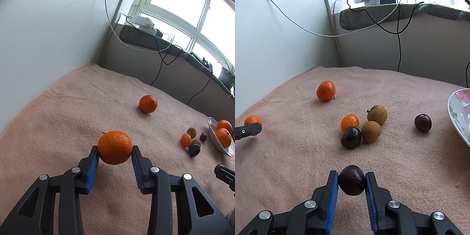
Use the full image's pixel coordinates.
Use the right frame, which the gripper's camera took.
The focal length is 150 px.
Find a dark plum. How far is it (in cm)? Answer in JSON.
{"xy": [352, 180], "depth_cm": 10.6}
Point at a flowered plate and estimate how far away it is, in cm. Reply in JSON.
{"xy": [460, 106], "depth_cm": 17.7}
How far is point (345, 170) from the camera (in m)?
0.11
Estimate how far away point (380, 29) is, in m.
0.39
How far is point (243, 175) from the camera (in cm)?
18.3
